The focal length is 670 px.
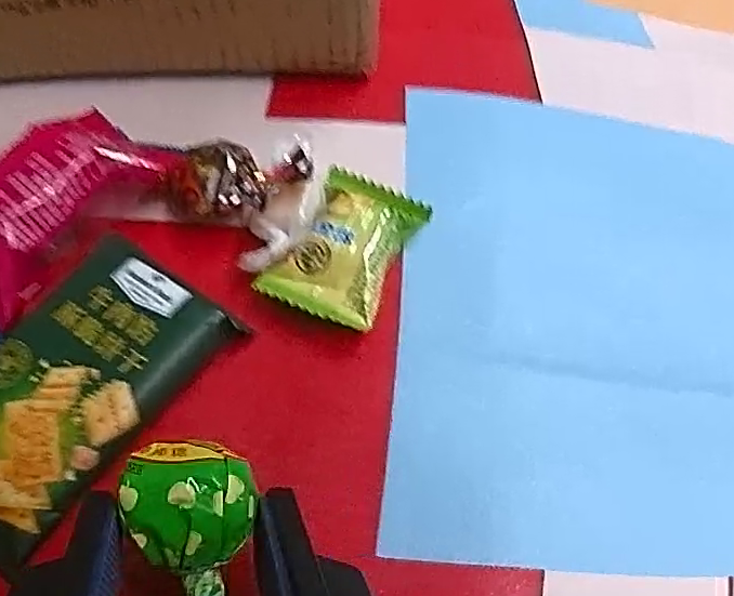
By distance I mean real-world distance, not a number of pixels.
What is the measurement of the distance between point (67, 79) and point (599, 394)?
21.2 cm

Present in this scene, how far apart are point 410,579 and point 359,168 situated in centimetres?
12.1

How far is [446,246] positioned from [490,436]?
5.7cm

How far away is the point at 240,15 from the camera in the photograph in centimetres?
20.1

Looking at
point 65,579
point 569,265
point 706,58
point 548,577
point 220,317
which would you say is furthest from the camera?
point 706,58

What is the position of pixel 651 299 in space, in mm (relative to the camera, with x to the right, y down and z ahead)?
(84, -1, 183)

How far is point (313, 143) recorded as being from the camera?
8.24 inches

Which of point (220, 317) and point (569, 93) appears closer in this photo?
point (220, 317)

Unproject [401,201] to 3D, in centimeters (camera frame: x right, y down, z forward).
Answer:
(1.0, -2.6, 18.2)

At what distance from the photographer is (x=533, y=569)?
139 millimetres

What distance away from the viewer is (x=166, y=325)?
0.155m

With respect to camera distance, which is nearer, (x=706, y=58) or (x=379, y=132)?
(x=379, y=132)

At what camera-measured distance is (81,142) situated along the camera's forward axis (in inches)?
6.67

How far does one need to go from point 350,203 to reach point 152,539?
0.103 metres

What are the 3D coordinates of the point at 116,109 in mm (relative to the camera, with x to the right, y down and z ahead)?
(-85, -68, 217)

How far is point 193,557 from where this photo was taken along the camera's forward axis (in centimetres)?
10.2

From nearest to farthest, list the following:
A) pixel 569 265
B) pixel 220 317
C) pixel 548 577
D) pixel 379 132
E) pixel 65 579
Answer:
pixel 65 579
pixel 548 577
pixel 220 317
pixel 569 265
pixel 379 132

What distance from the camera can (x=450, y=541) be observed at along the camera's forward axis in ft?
0.465

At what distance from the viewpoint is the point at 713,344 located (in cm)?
17.6

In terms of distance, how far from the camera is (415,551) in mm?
140

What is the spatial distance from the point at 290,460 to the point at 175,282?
0.053 m

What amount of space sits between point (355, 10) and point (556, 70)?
8.6cm

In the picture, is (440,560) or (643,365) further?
(643,365)
